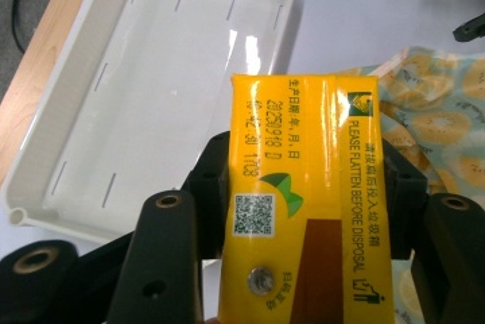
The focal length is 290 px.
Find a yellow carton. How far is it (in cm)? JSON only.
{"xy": [306, 274], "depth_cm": 7.8}
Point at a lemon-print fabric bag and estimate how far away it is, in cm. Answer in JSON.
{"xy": [468, 123], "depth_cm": 23.6}
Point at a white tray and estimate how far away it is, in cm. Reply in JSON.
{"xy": [134, 107], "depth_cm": 31.0}
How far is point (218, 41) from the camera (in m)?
0.328
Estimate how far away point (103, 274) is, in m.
0.067
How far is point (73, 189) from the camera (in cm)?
29.0
